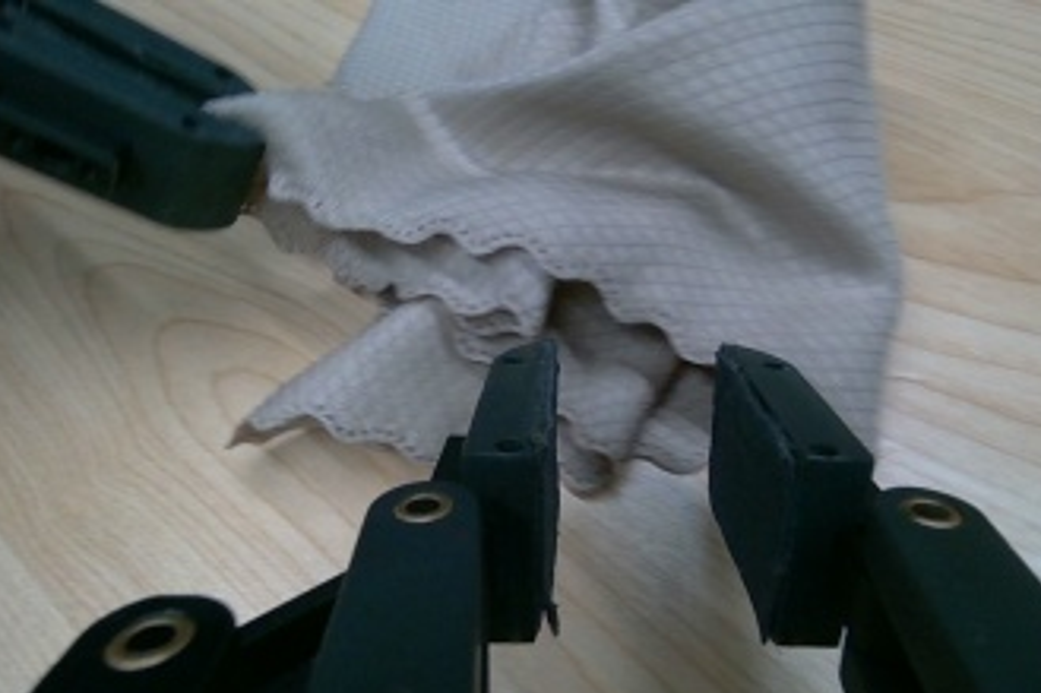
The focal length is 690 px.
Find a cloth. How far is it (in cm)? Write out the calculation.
Position in the image: (574, 172)
Edges: (286, 246), (897, 246)
Apparent size = 897 - 286 = 611 px
Physical size: about 11.0 cm
Depth = focal length * physical size / apparent size = 690 * 11.0 / 611 = 12.4 cm
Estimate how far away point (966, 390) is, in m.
0.12
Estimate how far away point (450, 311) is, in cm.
10.6
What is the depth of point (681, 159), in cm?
11.9
